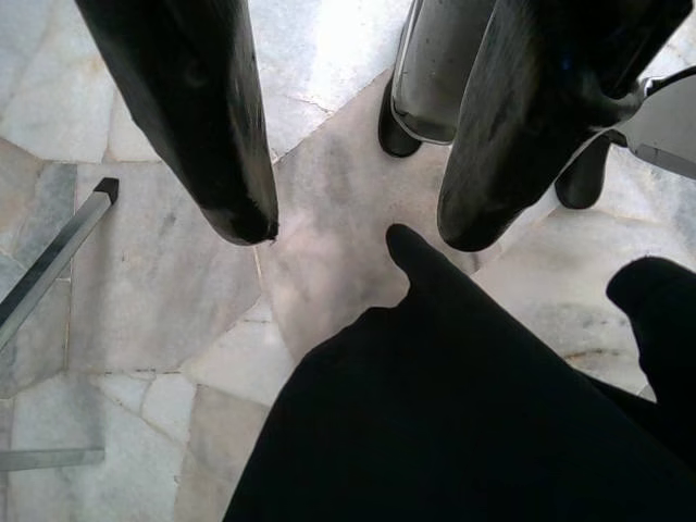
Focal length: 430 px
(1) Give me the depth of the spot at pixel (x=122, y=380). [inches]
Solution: about 26.7 inches
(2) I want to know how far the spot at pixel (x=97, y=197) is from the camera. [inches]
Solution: about 23.8 inches
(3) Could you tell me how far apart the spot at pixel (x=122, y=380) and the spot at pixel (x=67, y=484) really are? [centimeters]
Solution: about 21.0 centimeters
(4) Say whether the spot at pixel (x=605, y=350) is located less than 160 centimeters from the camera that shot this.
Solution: yes
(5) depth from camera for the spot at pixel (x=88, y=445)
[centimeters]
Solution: about 69.8 centimeters
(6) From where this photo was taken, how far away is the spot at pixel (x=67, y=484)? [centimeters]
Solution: about 70.7 centimeters
